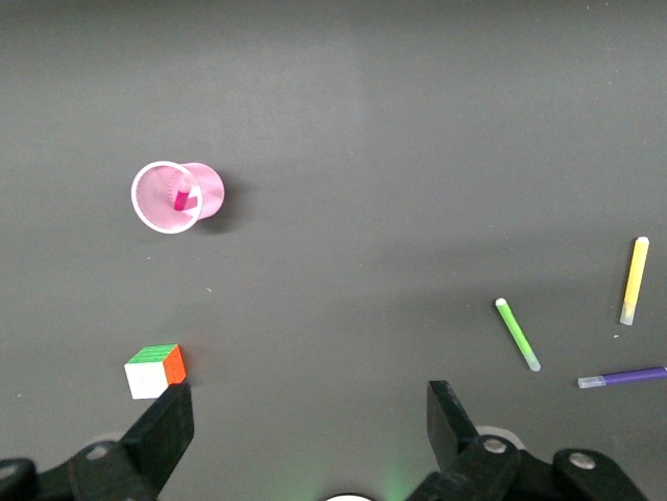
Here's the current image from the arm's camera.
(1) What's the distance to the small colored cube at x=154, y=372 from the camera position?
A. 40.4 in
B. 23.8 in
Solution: B.
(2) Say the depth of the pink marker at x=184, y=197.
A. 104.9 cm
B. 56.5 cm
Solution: B.
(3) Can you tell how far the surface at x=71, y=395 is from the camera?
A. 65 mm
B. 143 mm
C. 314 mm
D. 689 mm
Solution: D.
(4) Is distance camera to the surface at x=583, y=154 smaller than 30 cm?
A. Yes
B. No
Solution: B.
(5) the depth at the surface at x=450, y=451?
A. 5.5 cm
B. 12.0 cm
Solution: B.
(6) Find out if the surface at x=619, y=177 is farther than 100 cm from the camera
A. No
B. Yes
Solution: A.
